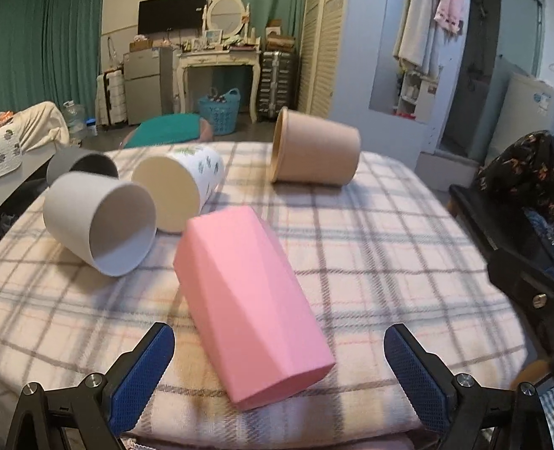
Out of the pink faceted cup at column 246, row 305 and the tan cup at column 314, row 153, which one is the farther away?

I'd go with the tan cup.

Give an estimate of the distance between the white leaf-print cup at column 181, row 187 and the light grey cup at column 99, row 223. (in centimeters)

~8.1 cm

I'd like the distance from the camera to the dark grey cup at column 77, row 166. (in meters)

About 0.203 m from the camera.

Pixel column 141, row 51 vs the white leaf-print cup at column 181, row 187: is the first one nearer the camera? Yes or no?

no

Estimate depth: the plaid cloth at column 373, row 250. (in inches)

The camera is 8.7 in from the plaid cloth at column 373, row 250.

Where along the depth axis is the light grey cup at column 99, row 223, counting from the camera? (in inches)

Looks like 7.3 in.

